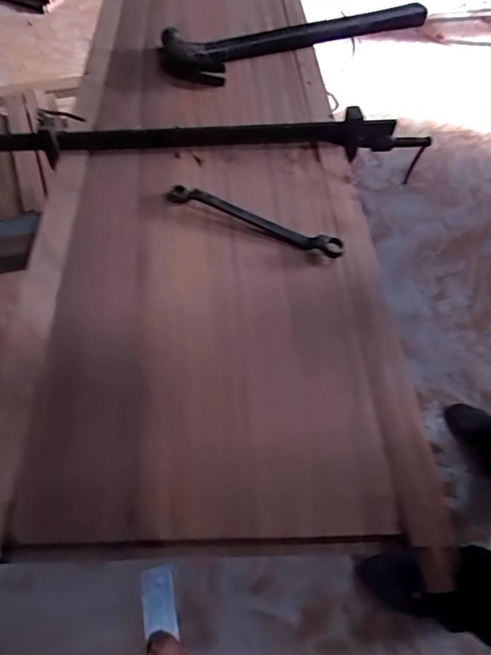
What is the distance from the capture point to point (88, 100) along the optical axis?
57.4 cm

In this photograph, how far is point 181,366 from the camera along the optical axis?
42.1 centimetres

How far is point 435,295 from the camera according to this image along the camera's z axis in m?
1.323

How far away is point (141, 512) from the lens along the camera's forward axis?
348mm

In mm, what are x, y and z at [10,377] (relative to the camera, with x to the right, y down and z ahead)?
(-200, 41, 387)

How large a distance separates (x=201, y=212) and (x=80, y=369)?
20.6cm

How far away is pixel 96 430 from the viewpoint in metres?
0.380

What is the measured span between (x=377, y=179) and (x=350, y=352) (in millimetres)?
1178

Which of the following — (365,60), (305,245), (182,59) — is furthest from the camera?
(365,60)

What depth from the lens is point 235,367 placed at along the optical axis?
0.427m

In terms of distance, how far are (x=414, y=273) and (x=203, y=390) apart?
3.571 ft

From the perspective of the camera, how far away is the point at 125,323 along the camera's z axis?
1.397 ft

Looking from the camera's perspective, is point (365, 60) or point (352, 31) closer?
point (352, 31)

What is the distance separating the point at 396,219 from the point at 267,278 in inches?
45.03

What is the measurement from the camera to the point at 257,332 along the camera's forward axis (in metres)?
0.437

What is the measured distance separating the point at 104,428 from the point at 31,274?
16.9 centimetres

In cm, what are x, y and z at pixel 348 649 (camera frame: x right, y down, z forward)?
(19.4, 61.4, 99.4)

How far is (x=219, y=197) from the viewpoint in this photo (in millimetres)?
481

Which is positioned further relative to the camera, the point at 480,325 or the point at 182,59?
the point at 480,325

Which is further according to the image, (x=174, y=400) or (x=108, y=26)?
(x=108, y=26)

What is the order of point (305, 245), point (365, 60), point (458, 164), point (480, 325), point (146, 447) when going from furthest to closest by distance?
1. point (365, 60)
2. point (458, 164)
3. point (480, 325)
4. point (305, 245)
5. point (146, 447)

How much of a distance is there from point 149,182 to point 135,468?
308mm

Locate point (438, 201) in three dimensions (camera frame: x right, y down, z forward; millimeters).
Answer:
(615, -409, 1476)
